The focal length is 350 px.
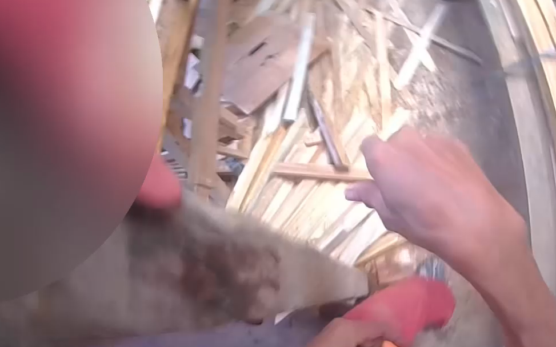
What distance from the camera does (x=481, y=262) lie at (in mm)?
175

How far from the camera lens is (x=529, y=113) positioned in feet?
3.017

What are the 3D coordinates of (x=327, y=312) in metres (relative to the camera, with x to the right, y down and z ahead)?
(0.206, 0.587, 1.398)

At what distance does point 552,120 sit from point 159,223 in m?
1.163

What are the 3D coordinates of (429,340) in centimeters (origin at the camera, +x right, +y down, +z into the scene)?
(60.2, 66.8, 120.1)

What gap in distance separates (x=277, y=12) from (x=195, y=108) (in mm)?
1074

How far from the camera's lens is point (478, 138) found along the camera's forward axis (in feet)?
4.550

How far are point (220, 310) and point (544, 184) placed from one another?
42.80 inches

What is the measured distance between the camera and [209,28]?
124.1cm

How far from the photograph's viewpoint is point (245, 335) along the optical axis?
1490 mm

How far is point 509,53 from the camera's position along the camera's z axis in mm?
1006

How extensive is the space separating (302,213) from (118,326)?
1204 mm

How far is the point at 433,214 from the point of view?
0.198 metres

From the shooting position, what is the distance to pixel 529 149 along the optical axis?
90.5 centimetres

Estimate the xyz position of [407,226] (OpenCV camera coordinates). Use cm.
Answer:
(8.6, 3.5, 22.1)

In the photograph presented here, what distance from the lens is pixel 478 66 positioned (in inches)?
58.02
